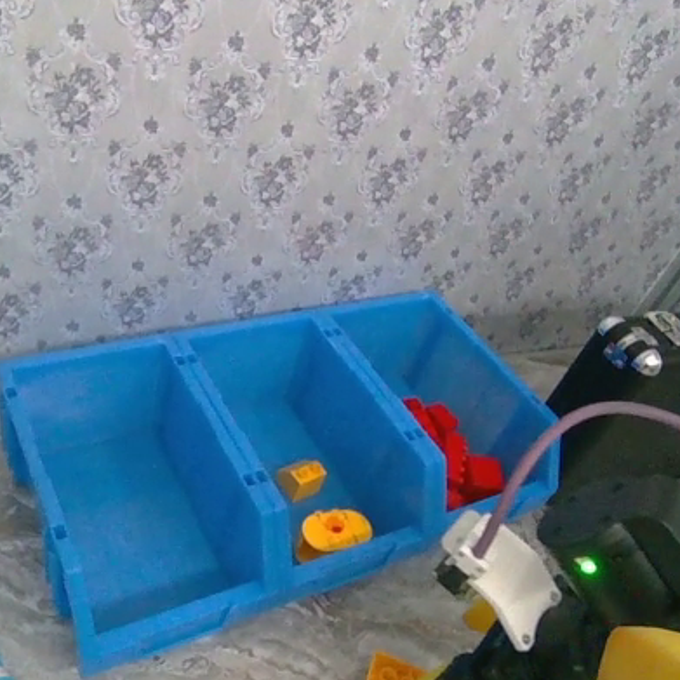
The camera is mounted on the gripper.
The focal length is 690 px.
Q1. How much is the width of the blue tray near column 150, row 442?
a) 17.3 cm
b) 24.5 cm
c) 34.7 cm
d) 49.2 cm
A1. b

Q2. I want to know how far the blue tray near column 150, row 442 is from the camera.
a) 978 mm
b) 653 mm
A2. b

